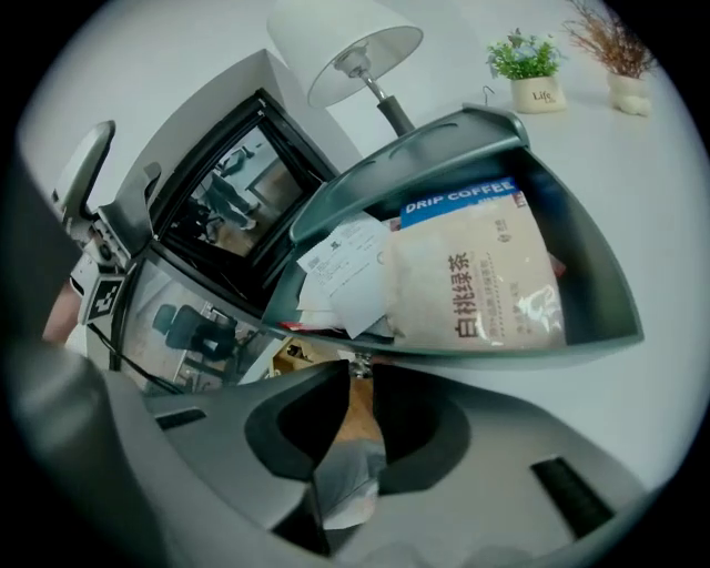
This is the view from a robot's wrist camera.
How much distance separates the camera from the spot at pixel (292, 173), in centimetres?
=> roughly 108.0 cm
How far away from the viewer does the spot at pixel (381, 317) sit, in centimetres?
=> roughly 11.3 cm
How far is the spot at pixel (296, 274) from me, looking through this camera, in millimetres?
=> roughly 193 mm
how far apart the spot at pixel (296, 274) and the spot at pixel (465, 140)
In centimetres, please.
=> roughly 21.0 cm
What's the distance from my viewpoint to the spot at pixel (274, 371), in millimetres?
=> roughly 949 mm
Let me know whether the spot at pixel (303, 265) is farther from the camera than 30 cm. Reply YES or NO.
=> NO
